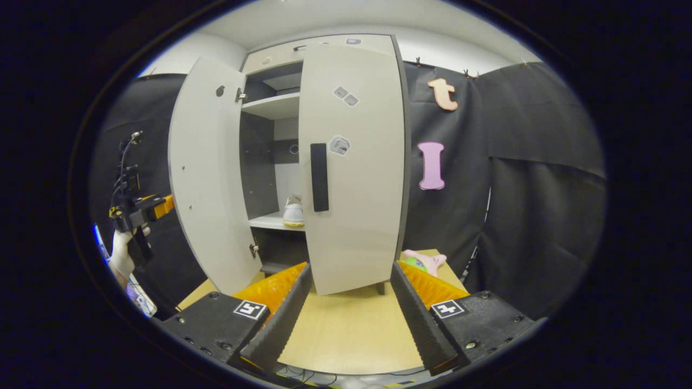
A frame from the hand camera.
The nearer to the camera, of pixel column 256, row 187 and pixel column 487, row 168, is pixel column 256, row 187.
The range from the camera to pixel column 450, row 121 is 33.1 in.
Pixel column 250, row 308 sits 2.5 in from the camera.
